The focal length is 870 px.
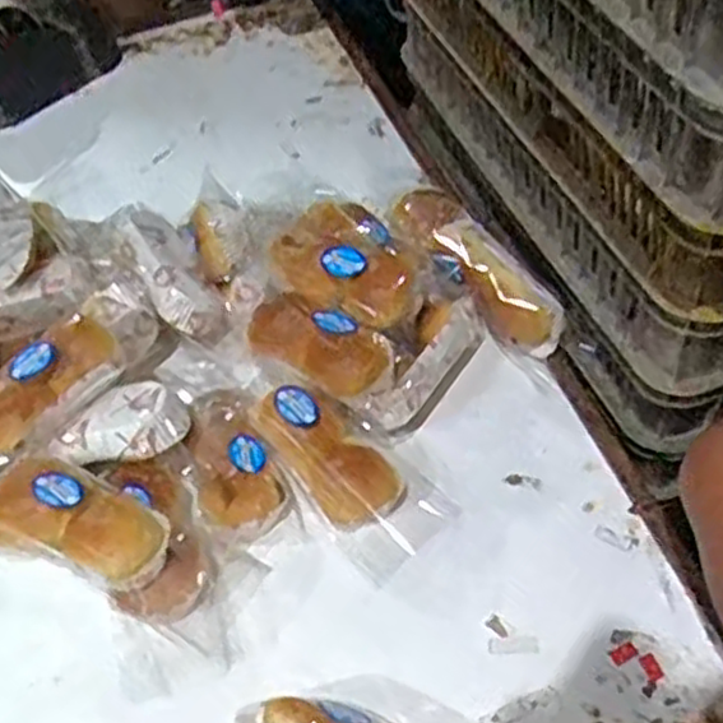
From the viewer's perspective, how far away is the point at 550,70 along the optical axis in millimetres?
702

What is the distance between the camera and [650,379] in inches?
27.52

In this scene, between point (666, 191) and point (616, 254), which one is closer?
point (666, 191)

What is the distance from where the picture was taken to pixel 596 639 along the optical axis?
2.077 ft

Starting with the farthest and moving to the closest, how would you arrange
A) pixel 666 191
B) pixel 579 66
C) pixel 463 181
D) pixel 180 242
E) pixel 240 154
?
pixel 240 154 → pixel 463 181 → pixel 180 242 → pixel 579 66 → pixel 666 191

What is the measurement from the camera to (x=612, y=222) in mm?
682

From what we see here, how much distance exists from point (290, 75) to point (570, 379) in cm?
64.1

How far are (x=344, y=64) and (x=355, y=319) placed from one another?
573mm

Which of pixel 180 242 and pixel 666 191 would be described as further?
pixel 180 242

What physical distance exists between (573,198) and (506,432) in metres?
0.208

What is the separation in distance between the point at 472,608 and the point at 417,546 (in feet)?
0.220

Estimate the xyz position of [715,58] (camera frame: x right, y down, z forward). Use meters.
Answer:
(0.204, -0.174, 0.498)

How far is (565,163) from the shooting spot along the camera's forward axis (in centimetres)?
73.9

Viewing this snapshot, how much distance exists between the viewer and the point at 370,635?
0.650 metres

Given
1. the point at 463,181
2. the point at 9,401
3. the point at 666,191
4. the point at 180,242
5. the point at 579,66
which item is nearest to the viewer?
the point at 666,191

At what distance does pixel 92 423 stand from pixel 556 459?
38.9 cm

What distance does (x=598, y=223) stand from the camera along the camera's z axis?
70.1 cm

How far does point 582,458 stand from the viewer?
73.3 cm

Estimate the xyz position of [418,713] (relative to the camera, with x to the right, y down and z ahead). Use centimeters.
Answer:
(4.1, 25.5, 61.4)

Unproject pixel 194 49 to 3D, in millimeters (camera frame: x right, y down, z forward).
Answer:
(-229, -434, 1286)

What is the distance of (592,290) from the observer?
75.2cm

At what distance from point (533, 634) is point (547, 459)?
0.156 m

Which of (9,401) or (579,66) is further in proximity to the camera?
(9,401)
